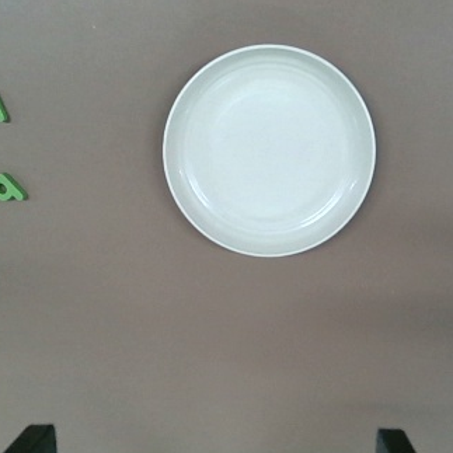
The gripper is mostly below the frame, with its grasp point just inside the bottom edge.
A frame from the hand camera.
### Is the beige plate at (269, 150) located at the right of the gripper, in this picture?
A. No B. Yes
B

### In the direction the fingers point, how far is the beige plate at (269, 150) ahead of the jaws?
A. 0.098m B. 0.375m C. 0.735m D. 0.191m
B

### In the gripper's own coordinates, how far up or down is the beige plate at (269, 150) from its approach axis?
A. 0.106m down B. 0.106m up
B

